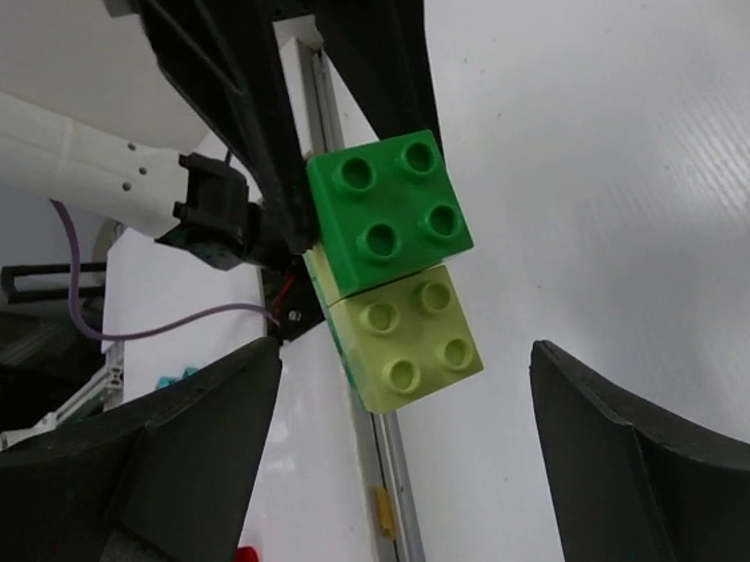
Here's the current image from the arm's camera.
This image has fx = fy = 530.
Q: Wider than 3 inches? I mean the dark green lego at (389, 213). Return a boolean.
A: False
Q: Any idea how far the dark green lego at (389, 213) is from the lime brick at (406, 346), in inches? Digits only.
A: 1.3
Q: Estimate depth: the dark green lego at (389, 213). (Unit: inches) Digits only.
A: 4.8
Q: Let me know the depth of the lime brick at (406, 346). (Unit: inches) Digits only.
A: 5.0
